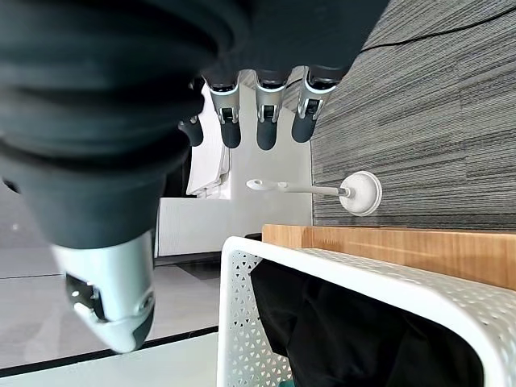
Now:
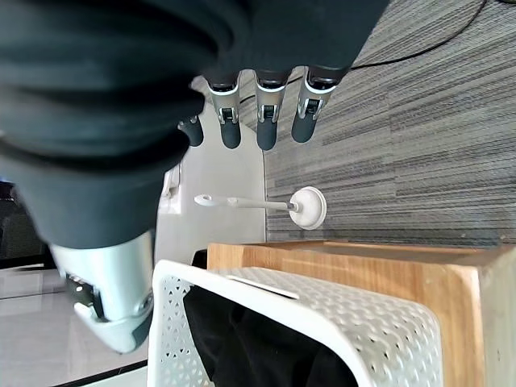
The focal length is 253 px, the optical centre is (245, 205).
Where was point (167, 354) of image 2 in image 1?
[235, 322]
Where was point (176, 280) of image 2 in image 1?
[243, 256]
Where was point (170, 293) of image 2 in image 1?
[237, 267]
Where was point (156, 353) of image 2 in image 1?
[225, 320]
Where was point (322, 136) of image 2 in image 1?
[377, 116]
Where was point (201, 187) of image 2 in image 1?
[250, 173]
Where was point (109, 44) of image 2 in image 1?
on the gripper
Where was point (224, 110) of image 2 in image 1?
on the gripper
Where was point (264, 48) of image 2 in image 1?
on the gripper
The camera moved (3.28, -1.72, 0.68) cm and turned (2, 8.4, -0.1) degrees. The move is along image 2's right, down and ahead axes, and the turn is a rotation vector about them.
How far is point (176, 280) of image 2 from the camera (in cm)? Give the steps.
Match in image 1: (243, 256)
Lens distortion: small
With the camera's turn undone = (243, 256) rotated by (-2, -8.4, 0.1) degrees = (205, 266)
Parallax in x = 205 - 176 = 29 px
Pixels from centre = 205 - 245 = -40 px
Depth = (focal length * move right - pixels from centre * move ahead) / parallax = (253 * 3.28 - (-40) * 0.68) / 29 = (829.84 - (-27.2)) / 29 = 857.04 / 29 = 29.6 cm
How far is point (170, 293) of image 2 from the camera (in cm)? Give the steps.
Match in image 1: (237, 267)
Lens distortion: small
With the camera's turn undone = (237, 267) rotated by (-2, -8.4, 0.1) degrees = (199, 277)
Parallax in x = 199 - 170 = 29 px
Pixels from centre = 199 - 245 = -46 px
Depth = (focal length * move right - pixels from centre * move ahead) / parallax = (253 * 3.28 - (-46) * 0.68) / 29 = (829.84 - (-31.28)) / 29 = 861.12 / 29 = 29.7 cm
